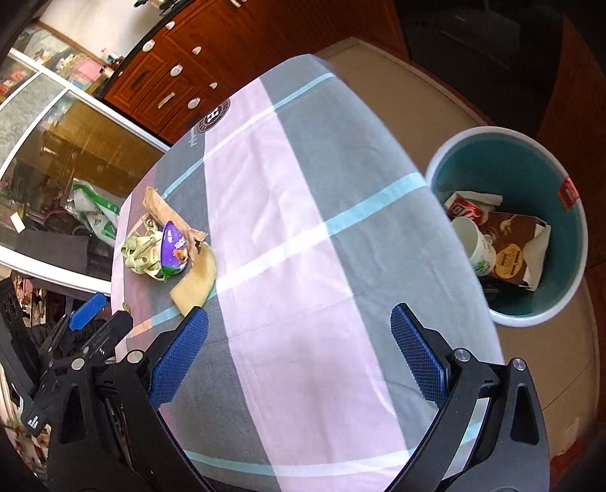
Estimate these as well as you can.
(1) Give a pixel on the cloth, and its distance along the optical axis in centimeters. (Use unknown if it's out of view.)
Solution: (295,227), 21.4 cm
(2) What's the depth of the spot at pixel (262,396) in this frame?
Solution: ~18.0 cm
